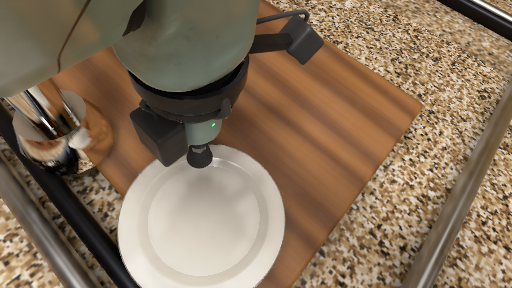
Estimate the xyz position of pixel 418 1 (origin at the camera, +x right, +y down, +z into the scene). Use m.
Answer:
(0.349, -0.306, 0.592)

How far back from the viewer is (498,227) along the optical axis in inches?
13.38

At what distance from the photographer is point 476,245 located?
324 mm

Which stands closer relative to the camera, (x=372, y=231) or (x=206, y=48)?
(x=206, y=48)

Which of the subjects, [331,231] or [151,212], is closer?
[151,212]

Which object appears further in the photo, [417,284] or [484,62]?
[484,62]

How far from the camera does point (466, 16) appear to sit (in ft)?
1.918

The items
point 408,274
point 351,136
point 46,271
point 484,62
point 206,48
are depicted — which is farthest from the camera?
point 484,62

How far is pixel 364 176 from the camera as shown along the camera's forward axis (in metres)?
0.326

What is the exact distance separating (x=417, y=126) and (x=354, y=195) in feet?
0.589

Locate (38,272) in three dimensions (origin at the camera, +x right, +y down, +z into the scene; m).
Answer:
(-0.200, 0.118, 0.254)

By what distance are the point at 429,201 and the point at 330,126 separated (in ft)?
0.506

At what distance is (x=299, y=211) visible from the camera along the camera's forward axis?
294 millimetres

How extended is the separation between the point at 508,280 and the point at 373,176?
0.178 m

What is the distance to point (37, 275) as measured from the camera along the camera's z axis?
0.829ft

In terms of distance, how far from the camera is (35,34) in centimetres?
3.6

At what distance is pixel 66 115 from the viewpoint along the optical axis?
252 mm

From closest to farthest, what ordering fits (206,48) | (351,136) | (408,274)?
(206,48) → (408,274) → (351,136)

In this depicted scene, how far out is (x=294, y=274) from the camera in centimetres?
26.2

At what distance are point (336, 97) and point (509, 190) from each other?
0.262 metres

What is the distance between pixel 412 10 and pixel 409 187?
1.369 ft

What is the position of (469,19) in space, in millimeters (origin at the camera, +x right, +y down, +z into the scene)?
(451, -263, 582)
